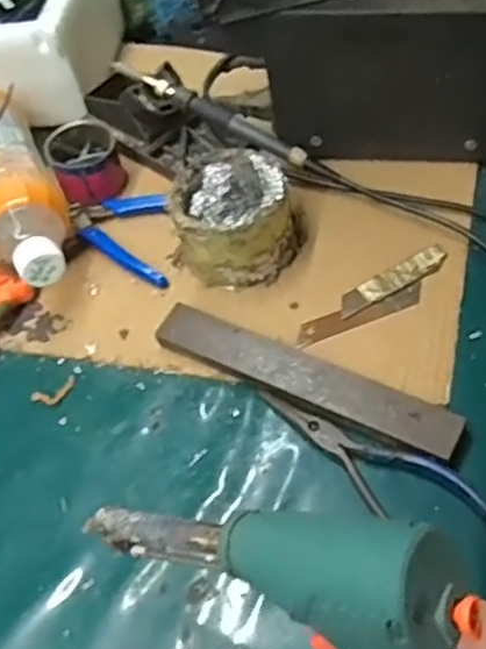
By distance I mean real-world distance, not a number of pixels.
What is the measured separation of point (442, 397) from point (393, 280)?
96 mm

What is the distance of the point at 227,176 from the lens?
1.680ft

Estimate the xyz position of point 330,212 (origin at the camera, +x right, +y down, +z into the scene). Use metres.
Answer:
(0.066, -0.085, 0.567)

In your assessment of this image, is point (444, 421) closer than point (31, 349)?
Yes

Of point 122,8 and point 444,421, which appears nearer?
point 444,421

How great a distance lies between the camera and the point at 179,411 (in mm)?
496

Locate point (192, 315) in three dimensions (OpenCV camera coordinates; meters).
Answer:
(-0.033, -0.006, 0.517)

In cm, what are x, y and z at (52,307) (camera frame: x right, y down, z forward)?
(-13.7, -1.3, 56.5)

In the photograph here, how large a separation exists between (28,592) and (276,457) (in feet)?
0.516

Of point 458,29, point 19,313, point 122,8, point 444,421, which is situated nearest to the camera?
point 444,421

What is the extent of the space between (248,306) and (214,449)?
108 mm

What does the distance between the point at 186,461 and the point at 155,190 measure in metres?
0.242

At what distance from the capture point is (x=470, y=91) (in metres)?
0.535

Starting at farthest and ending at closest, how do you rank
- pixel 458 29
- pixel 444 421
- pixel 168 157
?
pixel 168 157 > pixel 458 29 > pixel 444 421

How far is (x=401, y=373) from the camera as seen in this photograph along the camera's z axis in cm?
47.6

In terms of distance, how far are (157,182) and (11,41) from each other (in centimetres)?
16.0

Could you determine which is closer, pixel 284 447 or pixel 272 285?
pixel 284 447

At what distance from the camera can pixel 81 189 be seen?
0.605 metres

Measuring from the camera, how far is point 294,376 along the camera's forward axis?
479mm

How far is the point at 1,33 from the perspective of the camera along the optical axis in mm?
614

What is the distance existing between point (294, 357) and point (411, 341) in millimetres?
77

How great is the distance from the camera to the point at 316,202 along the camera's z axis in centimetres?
57.4

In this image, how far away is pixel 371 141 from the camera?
58.5 centimetres
